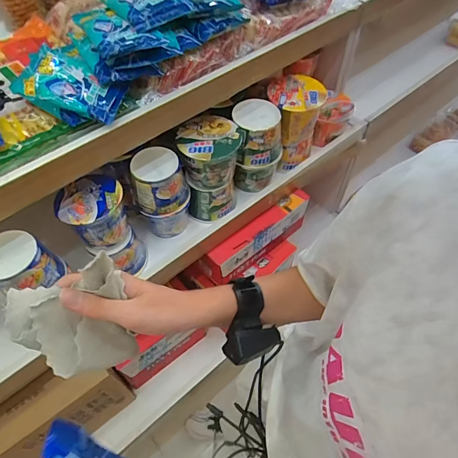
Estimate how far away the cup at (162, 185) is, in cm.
82.1
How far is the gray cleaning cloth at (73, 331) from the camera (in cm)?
35.0
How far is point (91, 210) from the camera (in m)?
0.712
